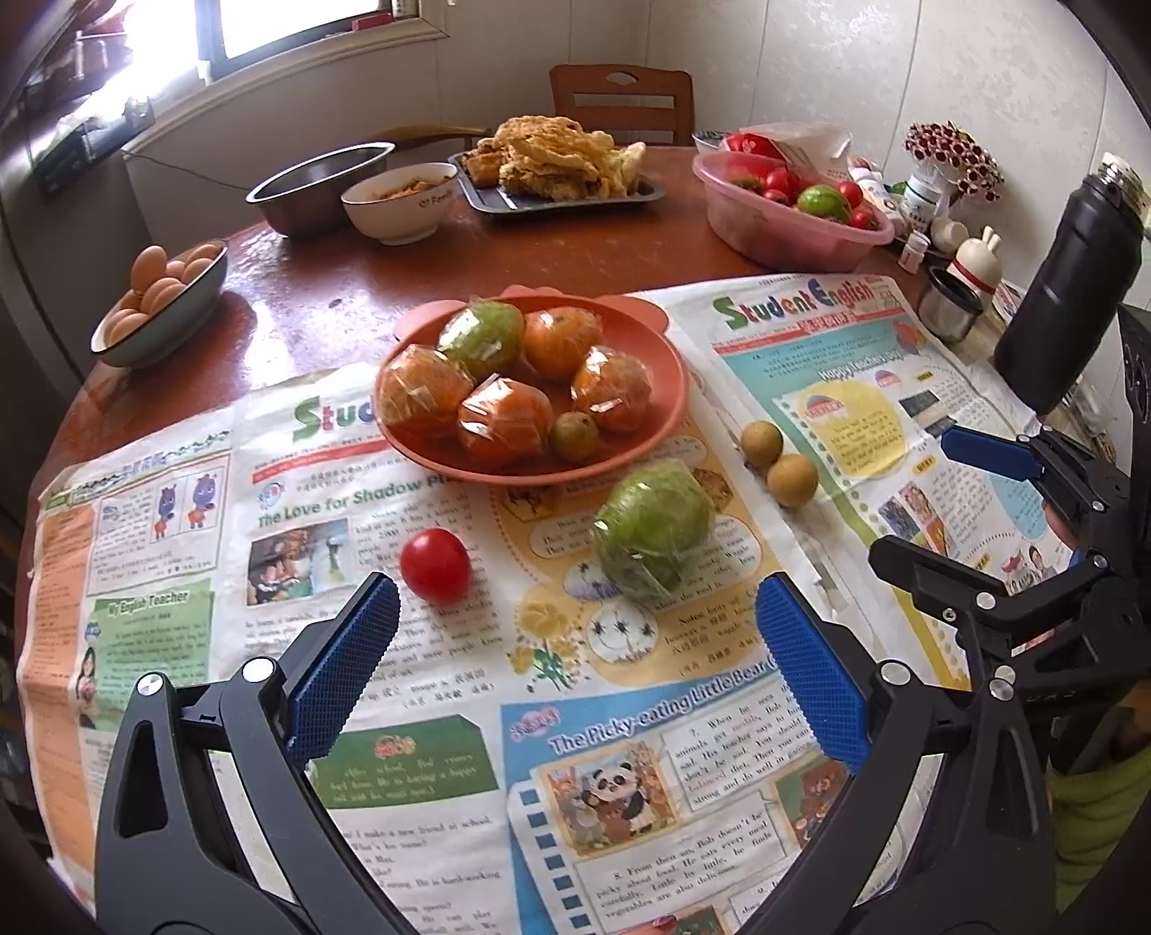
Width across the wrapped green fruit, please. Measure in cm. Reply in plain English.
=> From the image, the width of the wrapped green fruit is estimated at 4 cm.
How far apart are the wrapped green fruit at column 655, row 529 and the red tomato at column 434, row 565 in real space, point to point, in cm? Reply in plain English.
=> A string stretched from the wrapped green fruit to the red tomato would measure 8 cm.
